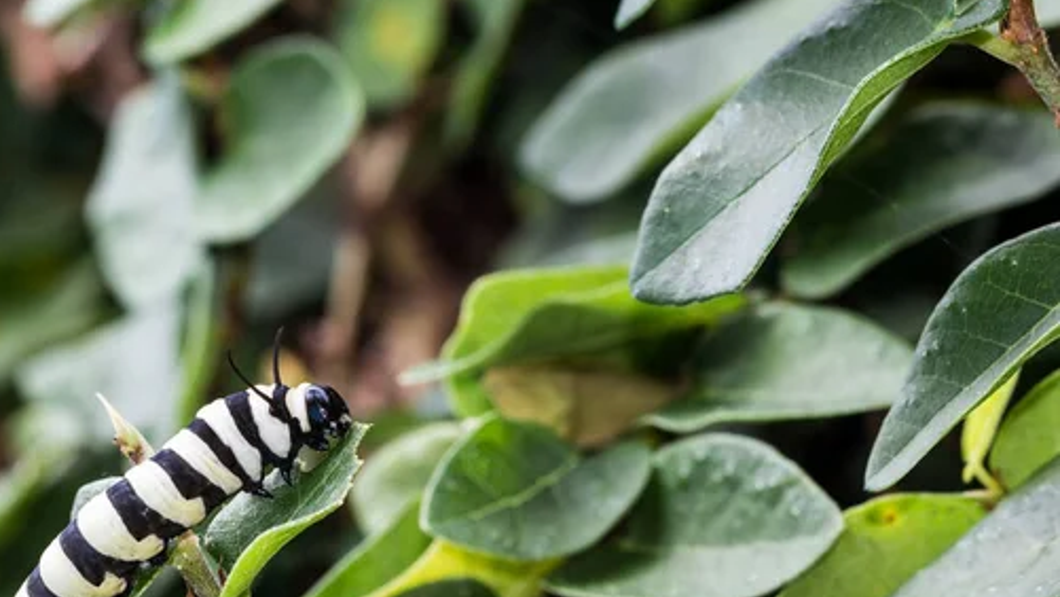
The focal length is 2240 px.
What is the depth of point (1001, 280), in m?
0.20
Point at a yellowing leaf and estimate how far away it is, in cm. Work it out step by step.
Position in the image: (984, 432)
Edges: (970, 481), (1012, 373)
Apparent size = sqrt((1012 - 970)**2 + (481 - 373)**2) = 116 px
True size ~ 1.1 cm
Depth = focal length * true size / apparent size = 2240 * 1.1 / 116 = 21.2 cm
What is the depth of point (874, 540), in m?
0.22
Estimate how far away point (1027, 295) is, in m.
0.20
